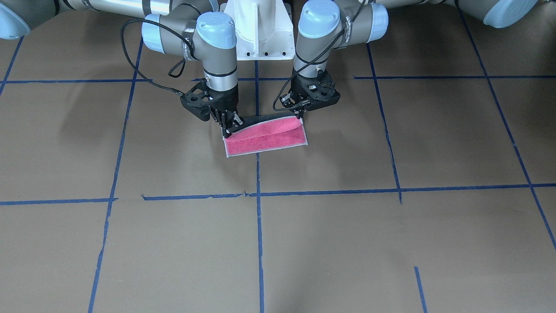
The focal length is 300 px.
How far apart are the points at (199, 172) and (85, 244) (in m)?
0.33
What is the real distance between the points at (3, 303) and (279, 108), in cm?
85.4
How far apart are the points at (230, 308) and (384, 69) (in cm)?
88.0
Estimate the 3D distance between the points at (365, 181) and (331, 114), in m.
0.24
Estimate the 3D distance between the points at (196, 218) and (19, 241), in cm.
43.8
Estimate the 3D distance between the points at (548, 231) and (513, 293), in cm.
21.2
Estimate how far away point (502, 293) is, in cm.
75.3
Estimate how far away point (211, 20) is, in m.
0.58
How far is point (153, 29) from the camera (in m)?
0.61
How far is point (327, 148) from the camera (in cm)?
89.8
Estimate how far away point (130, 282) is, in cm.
72.9
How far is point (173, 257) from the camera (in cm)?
75.7
